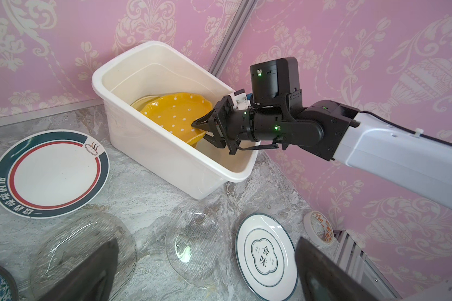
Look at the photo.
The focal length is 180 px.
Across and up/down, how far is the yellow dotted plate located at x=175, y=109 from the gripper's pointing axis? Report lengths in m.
left: 0.074m / down: 0.047m
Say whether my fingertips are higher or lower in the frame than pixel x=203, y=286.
higher
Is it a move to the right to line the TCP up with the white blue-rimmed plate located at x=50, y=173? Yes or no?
no
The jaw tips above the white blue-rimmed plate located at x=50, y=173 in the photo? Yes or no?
no
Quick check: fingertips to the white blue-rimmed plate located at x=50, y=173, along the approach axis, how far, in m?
roughly 0.250m
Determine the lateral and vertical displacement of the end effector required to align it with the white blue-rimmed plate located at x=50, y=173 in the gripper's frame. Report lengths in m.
left: 0.313m / down: 0.127m
